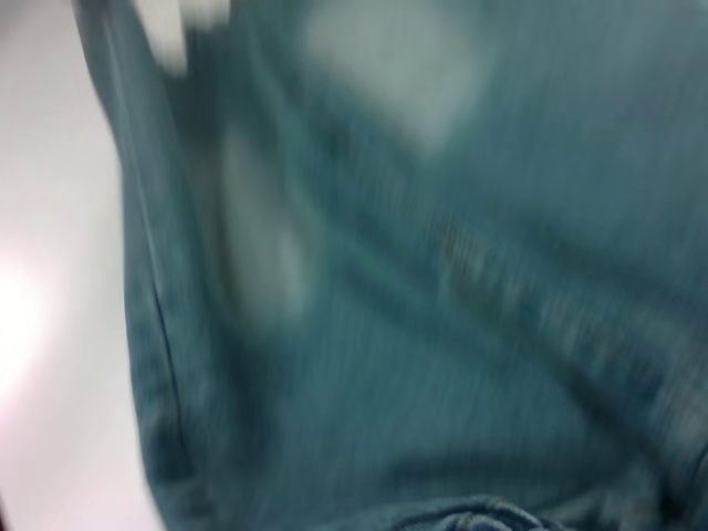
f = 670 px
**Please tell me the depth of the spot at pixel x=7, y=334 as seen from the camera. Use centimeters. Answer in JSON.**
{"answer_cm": 50.5}

